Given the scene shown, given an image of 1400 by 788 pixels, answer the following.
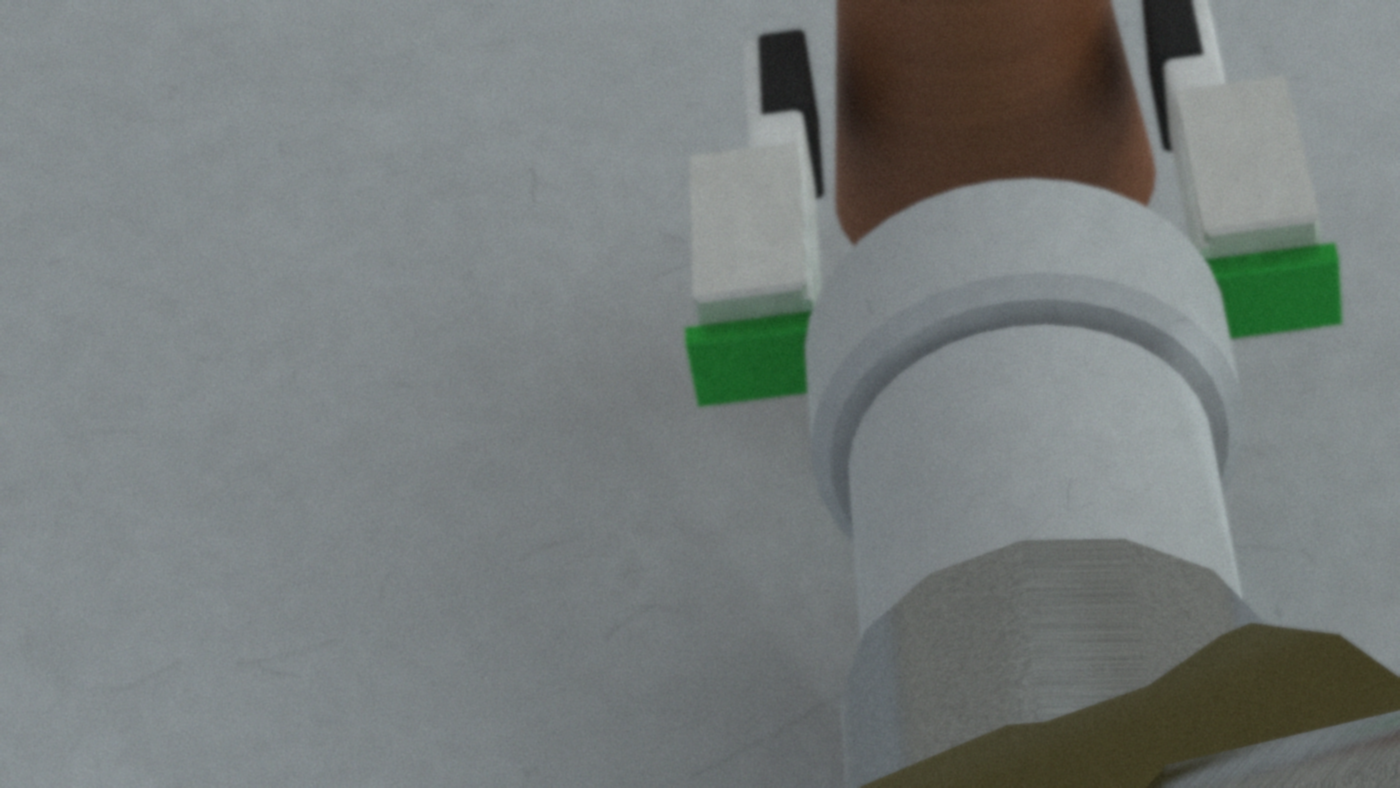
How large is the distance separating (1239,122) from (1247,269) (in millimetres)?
38

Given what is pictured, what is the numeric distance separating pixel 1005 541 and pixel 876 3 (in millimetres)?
169

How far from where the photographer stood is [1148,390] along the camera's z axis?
0.606m

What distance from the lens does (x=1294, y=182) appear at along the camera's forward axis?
66.0 cm

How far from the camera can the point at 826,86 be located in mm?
913

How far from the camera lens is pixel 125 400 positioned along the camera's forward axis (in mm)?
778

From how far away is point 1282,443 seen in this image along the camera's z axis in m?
0.764

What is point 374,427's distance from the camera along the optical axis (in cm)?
76.9

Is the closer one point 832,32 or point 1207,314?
point 1207,314

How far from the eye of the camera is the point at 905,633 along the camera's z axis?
56.6cm

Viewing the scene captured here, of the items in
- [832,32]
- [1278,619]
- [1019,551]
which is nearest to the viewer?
[1019,551]

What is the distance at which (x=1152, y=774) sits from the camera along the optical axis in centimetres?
51.2

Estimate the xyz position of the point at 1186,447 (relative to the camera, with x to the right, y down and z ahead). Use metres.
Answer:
(0.083, 0.009, 0.602)

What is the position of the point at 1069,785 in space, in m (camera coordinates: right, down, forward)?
(0.053, 0.056, 0.510)

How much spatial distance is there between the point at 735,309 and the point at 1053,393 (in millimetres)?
86

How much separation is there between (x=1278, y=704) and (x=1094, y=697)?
2.8 cm

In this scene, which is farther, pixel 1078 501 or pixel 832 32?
pixel 832 32

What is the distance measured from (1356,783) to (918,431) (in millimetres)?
149

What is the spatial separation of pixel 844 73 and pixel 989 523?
176 millimetres

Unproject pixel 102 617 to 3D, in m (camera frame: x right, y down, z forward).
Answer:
(-0.119, 0.045, 0.707)

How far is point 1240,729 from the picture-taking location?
52.1cm

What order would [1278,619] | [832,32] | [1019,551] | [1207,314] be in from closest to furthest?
[1019,551], [1207,314], [1278,619], [832,32]
